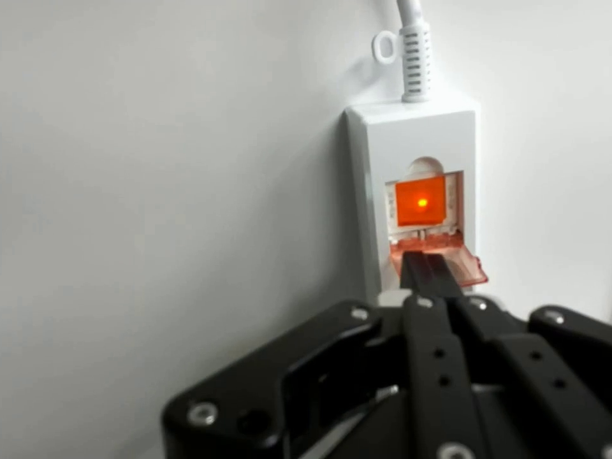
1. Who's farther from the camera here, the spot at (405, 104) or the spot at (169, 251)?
The spot at (169, 251), by depth.
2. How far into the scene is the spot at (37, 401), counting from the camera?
That's 26.0 cm.
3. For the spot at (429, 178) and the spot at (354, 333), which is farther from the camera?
The spot at (429, 178) is further.
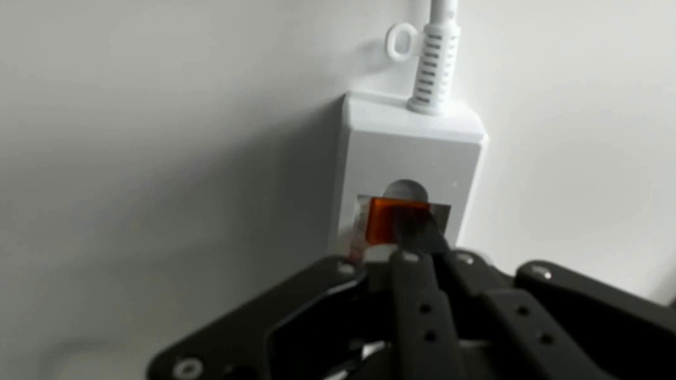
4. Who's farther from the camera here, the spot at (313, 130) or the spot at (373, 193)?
The spot at (313, 130), by depth.
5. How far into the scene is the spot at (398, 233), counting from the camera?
That's 14.8 cm.
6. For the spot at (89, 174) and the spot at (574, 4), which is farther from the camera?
The spot at (89, 174) is further.
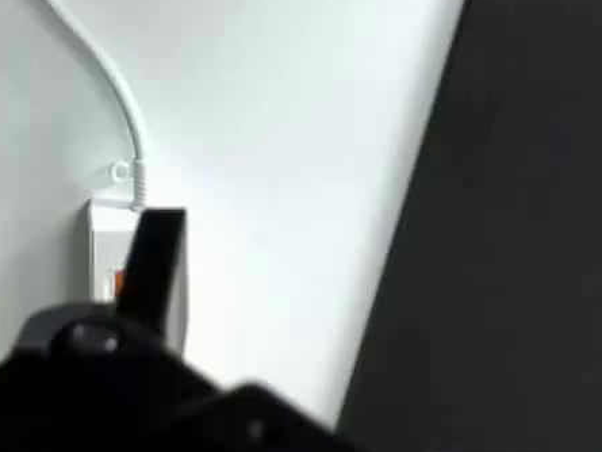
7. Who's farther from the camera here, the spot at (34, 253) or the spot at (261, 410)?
The spot at (34, 253), by depth.
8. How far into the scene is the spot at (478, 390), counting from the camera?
That's 66.1 cm.
